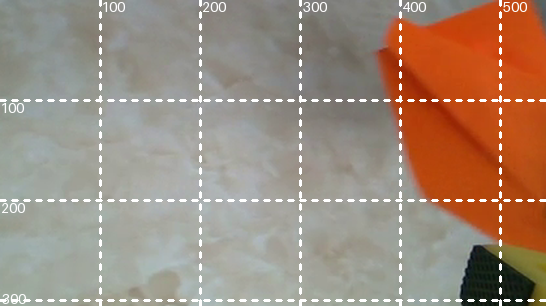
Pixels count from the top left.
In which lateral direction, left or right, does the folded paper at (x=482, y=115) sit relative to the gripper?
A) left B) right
B)
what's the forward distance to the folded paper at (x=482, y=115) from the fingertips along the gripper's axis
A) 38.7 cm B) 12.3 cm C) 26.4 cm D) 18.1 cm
D)
